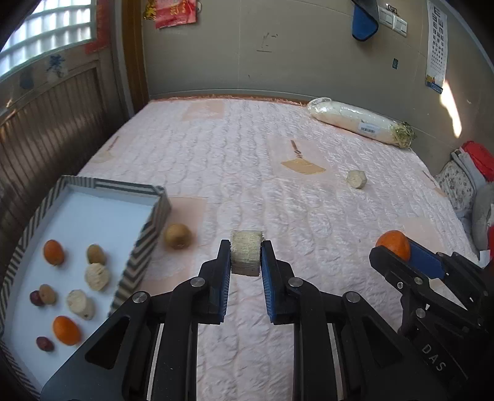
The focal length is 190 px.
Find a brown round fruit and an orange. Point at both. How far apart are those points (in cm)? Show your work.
Brown round fruit: at (177, 234), depth: about 17.6 cm
Orange: at (393, 240), depth: about 10.9 cm
Gap in the image plane: about 17.8 cm
Depth gap = 17.6 - 10.9 = 6.7 cm
Straight-line distance = sqrt(gap in the image plane^2 + depth gap^2) = sqrt(17.8^2 + 6.7^2) = 19.0 cm
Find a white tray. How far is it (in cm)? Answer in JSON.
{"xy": [108, 213], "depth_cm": 20.8}
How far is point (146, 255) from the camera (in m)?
0.167
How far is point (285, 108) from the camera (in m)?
0.481
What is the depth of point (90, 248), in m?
0.150
